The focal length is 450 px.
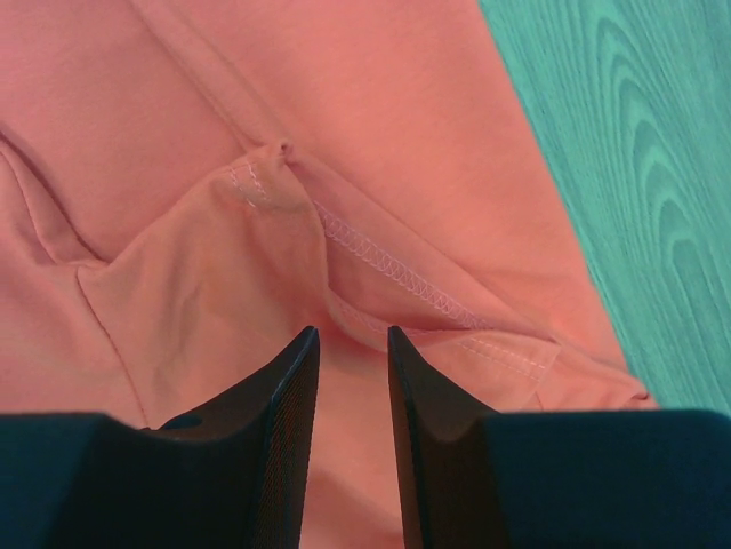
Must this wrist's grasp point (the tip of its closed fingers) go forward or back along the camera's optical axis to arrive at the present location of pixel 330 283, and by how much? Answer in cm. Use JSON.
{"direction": "forward", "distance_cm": 2.6}

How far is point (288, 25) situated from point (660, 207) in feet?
0.611

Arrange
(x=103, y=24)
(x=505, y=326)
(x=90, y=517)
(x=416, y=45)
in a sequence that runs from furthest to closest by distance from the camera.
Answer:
(x=505, y=326), (x=416, y=45), (x=103, y=24), (x=90, y=517)

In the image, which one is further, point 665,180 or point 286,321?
point 665,180

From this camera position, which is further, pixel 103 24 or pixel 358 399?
pixel 358 399

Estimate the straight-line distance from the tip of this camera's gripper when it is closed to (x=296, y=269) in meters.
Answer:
0.033

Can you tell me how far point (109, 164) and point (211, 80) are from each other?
1.76 inches

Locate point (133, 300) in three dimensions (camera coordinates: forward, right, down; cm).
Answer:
(14.9, -7.8, 0.7)

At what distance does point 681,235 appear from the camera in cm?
22.3

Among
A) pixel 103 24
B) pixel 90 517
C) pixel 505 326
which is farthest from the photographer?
pixel 505 326

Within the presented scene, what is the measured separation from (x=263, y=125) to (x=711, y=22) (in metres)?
0.196

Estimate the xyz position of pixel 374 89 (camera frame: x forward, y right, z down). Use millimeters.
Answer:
(164, 2, -68)

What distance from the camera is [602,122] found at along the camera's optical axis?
0.636 ft

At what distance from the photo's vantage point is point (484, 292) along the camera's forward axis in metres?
0.191

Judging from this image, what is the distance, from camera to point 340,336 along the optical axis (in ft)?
0.592

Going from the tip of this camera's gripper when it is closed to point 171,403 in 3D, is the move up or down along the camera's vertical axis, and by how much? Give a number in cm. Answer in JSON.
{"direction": "down", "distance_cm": 2.8}

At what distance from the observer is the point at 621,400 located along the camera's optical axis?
0.746 ft

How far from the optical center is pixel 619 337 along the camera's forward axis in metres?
0.233

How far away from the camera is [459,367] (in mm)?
191

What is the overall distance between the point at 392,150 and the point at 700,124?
0.150 metres

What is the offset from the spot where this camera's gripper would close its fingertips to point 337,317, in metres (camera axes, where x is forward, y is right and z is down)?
(0.020, -0.006, -0.004)

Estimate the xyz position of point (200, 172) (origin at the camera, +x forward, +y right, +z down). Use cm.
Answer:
(15.9, -5.9, -3.7)

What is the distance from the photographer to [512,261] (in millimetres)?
196

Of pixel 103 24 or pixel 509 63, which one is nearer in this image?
pixel 103 24

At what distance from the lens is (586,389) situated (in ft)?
0.718

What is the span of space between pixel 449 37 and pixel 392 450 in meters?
0.174

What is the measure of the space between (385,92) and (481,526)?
156 millimetres
